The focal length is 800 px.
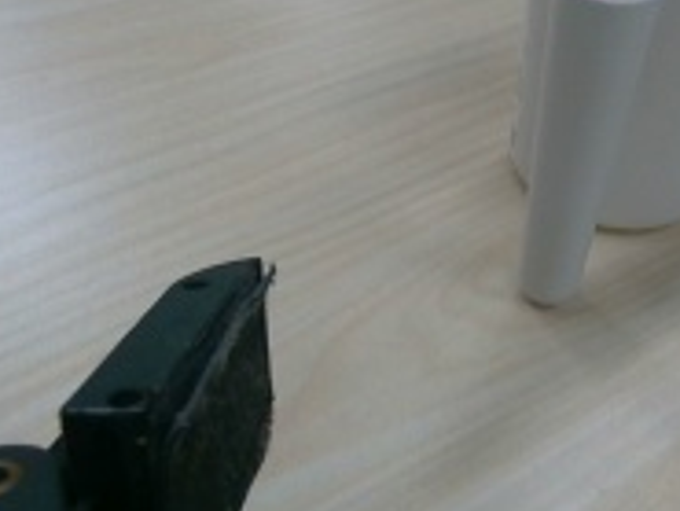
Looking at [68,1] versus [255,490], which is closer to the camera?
[255,490]

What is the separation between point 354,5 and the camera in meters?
0.355

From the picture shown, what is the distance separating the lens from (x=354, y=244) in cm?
24.5

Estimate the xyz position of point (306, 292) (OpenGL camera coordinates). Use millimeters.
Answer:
(-9, -10, -232)

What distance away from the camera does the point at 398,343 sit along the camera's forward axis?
21.7cm

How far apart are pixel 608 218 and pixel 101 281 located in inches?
6.00

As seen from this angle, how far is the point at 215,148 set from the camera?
0.280 metres

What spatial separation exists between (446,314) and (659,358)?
0.198ft

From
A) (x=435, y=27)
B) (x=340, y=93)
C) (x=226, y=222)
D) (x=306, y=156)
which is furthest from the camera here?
(x=435, y=27)

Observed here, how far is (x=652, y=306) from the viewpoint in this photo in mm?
224

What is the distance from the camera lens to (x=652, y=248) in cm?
24.2

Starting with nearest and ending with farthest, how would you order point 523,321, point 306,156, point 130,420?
point 130,420
point 523,321
point 306,156

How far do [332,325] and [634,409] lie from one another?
8.4 centimetres

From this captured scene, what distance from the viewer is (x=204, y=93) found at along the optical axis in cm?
30.5

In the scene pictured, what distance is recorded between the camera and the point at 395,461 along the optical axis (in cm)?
19.1

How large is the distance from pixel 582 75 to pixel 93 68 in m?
0.212

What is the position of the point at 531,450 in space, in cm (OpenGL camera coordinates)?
(4.7, -4.8, -19.2)

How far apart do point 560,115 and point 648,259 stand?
0.276 ft

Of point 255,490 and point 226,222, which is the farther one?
point 226,222

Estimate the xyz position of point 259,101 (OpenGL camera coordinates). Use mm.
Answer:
(-29, 57, -301)

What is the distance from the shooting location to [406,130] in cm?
28.8

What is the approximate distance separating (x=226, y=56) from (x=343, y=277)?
13.1 centimetres

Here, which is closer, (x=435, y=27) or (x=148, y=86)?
(x=148, y=86)
